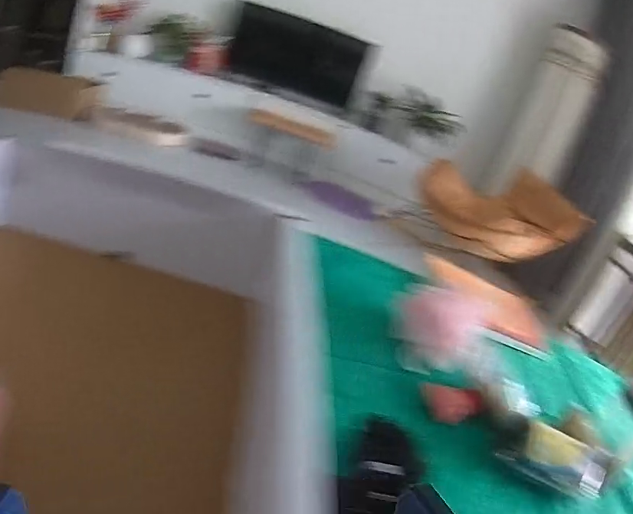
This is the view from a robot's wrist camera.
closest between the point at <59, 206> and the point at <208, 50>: The point at <59, 206>.
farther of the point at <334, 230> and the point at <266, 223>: The point at <334, 230>.
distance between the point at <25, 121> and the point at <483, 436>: 3.08 metres.
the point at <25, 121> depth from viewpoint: 2.55 metres.
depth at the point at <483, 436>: 0.47 metres.
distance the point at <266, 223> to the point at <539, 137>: 3.20 metres.
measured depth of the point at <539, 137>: 3.05 metres.
